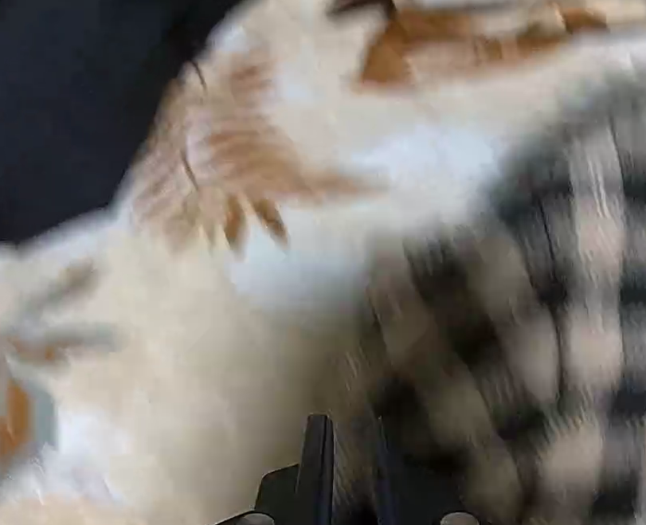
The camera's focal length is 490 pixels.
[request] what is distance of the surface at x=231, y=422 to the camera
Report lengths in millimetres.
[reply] Looks like 180mm.
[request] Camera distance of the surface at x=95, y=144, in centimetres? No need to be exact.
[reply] Close to 27cm.
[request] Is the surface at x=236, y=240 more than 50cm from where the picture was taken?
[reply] No
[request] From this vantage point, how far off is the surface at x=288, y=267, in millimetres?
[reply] I'd say 211mm.
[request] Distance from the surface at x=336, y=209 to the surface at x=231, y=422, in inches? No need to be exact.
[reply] About 4in.
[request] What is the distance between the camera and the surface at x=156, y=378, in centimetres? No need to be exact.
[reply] It's 20cm away.
